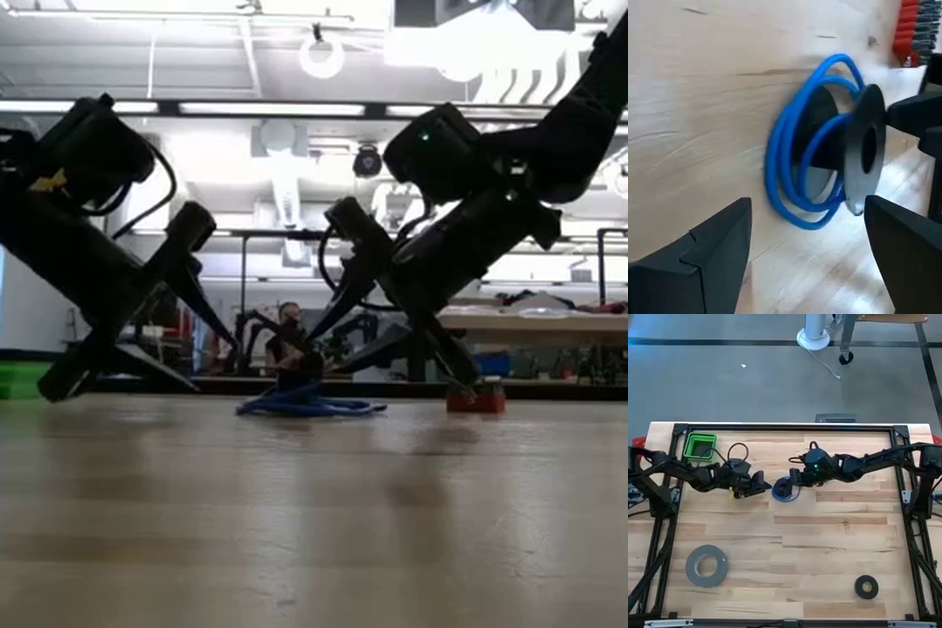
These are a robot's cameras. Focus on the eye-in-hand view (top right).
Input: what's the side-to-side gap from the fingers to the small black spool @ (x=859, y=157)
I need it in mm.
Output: Right 32 mm
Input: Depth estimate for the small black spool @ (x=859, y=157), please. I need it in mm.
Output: 149 mm
